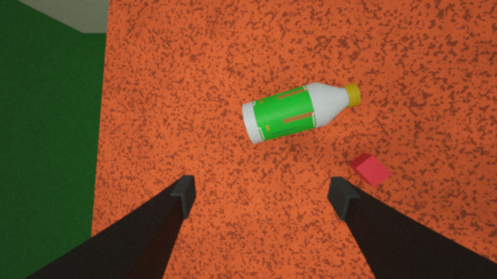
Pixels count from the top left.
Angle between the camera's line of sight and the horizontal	78 degrees
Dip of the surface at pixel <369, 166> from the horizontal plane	0 degrees
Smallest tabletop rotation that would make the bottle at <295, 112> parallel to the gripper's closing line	16 degrees
